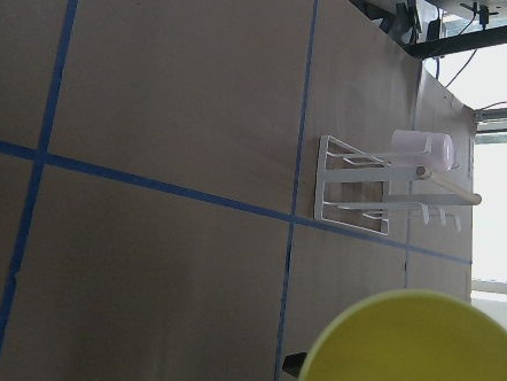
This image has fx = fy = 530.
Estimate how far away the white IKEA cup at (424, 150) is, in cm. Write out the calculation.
Actual size: about 9.4 cm
Edges: (392, 147), (453, 153)
Apparent size = sqrt((453 - 392)^2 + (153 - 147)^2) = 61 px
Depth = focal length * actual size / apparent size = 530 * 9.4 / 61 = 81.7 cm
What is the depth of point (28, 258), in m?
0.460
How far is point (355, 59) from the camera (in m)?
0.949
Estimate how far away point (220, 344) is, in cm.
63.7
